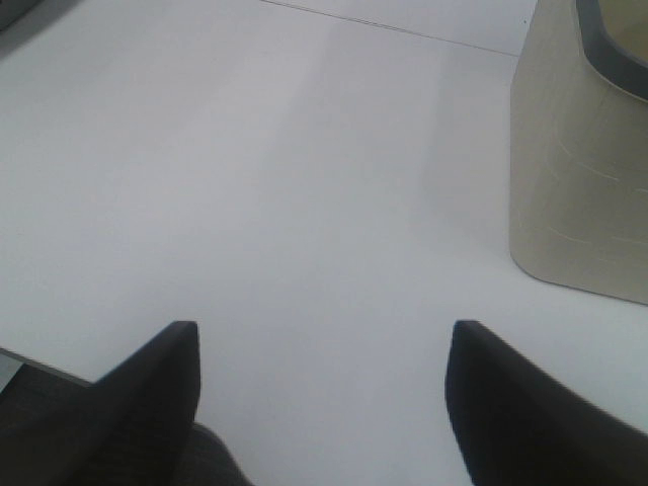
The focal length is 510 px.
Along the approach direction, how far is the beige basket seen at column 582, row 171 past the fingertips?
Approx. 22.5 cm
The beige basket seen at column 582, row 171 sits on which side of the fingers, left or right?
Right
